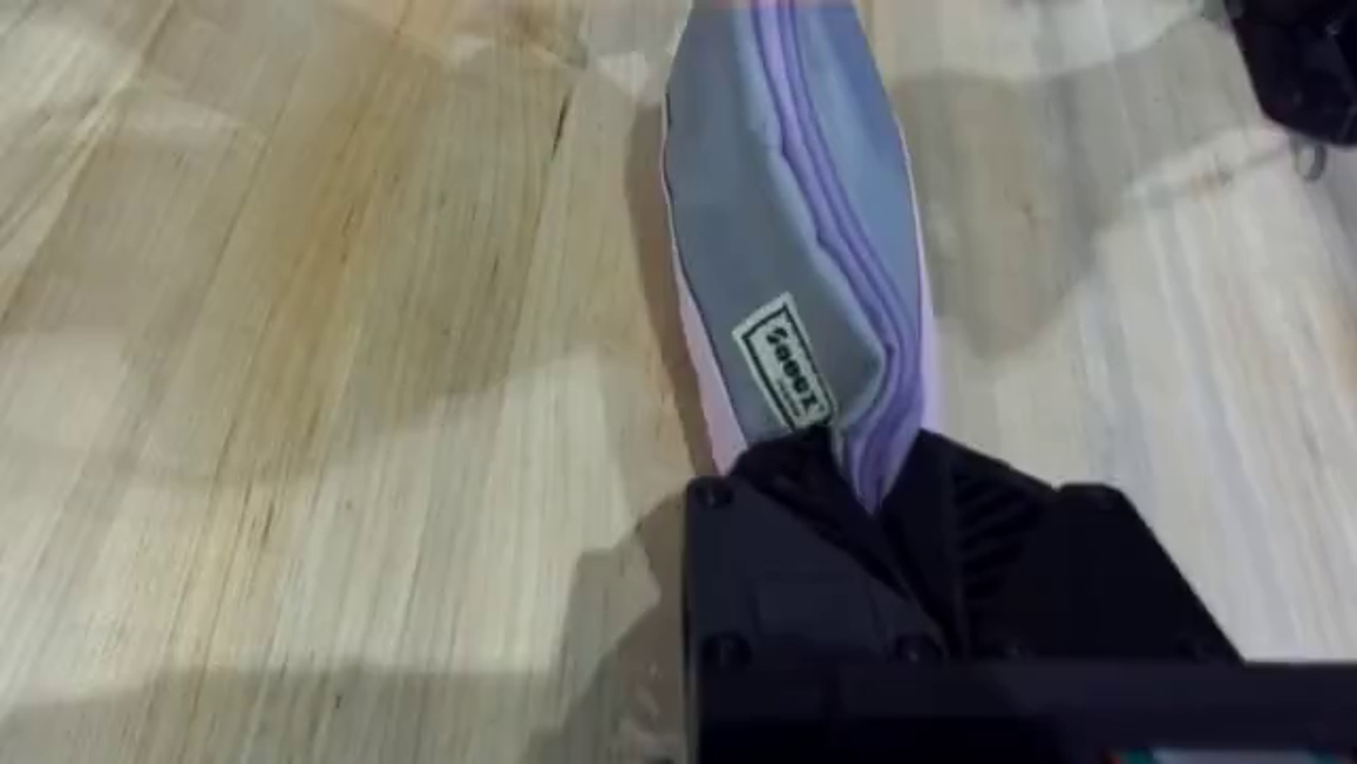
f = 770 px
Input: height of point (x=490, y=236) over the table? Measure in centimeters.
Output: Relative to the table, the height of point (x=490, y=236) is 0.0 cm.
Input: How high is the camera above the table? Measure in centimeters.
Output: The lens's height over the table is 22.9 cm.
